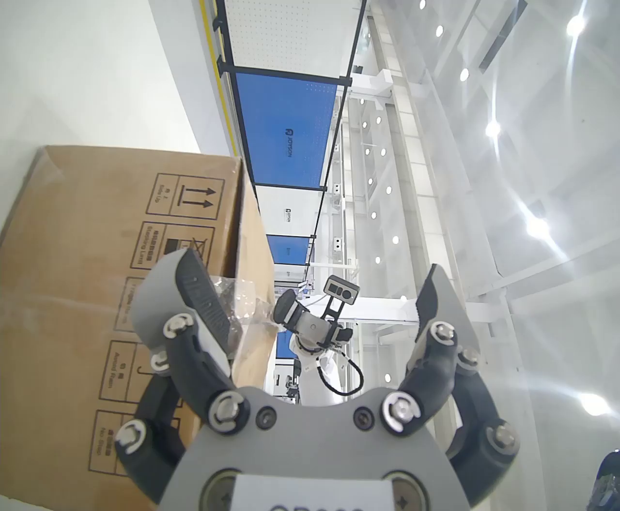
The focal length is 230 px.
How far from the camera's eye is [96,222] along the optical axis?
14.7 cm

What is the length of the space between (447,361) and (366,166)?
8.17m

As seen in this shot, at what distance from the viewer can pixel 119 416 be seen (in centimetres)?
12.0

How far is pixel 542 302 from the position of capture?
11.599 feet

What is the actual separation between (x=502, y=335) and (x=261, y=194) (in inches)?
193.65

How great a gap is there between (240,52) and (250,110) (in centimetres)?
49.3

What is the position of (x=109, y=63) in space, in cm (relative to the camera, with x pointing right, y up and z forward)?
(-21.6, 19.9, 21.8)

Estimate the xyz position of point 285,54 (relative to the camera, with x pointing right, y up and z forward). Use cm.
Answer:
(-26.1, 164.9, 182.8)

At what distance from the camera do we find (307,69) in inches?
75.52

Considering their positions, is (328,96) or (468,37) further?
(468,37)

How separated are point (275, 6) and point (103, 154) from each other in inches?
87.13

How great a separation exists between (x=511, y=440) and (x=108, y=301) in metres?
0.20

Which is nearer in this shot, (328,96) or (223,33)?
(223,33)

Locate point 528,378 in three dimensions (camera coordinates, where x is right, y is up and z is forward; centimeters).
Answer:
(355.2, -208.3, 362.2)

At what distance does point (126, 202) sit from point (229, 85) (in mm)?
2622

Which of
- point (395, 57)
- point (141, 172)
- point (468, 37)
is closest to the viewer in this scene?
point (141, 172)

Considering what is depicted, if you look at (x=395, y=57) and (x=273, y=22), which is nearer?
(x=273, y=22)

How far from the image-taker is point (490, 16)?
3955 millimetres

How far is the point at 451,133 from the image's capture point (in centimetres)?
522.6

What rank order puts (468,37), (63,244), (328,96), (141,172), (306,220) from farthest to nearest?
(468,37) > (306,220) > (328,96) > (141,172) > (63,244)

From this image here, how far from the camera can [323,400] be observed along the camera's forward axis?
459 mm

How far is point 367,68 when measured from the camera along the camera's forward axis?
22.208ft

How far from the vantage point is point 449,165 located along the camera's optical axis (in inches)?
209.57
